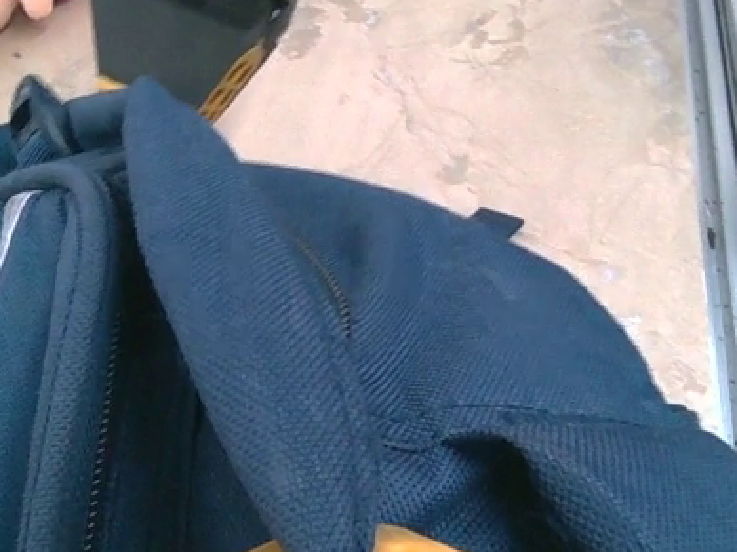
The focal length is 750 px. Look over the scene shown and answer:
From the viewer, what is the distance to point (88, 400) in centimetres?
12.7

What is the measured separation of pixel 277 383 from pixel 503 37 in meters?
0.435

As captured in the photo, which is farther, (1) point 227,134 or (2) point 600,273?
(1) point 227,134

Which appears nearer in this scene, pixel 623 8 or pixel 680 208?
pixel 680 208

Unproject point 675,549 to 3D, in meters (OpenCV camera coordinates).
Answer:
(0.035, 0.032, 0.086)

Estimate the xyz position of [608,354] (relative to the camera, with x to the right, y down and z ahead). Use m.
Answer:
(0.042, 0.014, 0.132)

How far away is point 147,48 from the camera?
0.834 ft

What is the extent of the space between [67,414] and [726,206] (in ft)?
1.147

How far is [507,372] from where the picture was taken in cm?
11.9

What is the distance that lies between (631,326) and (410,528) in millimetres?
263

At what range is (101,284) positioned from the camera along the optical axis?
0.139 m

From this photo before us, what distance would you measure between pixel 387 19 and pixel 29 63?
258 mm

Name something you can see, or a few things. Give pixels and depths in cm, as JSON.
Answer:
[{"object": "student bag", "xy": [458, 412], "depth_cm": 11.0}]

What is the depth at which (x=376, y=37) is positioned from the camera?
492 mm

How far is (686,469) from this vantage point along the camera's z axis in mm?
99

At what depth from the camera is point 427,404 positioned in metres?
0.111

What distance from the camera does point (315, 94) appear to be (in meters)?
0.462

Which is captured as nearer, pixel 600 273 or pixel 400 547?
pixel 400 547
